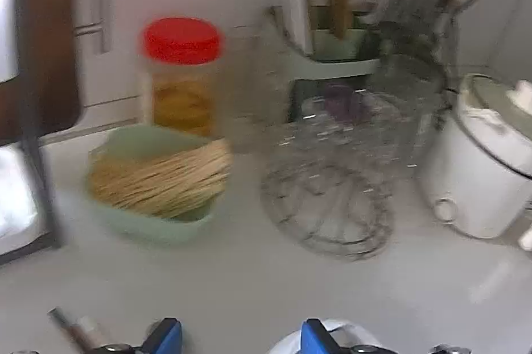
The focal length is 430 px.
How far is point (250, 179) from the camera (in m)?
0.533
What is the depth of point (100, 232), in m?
0.435
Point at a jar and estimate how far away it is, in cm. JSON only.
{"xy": [181, 48], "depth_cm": 41.4}
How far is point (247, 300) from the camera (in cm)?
41.7
